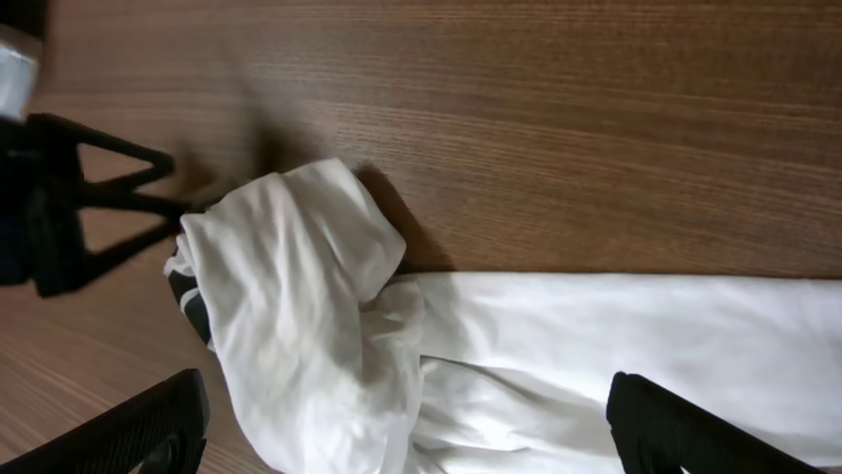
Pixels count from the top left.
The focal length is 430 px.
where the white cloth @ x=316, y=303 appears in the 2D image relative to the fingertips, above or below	Above.
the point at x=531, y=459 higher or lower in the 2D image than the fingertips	Lower.
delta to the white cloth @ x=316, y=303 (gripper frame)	53mm left; 53mm down; 114mm forward.
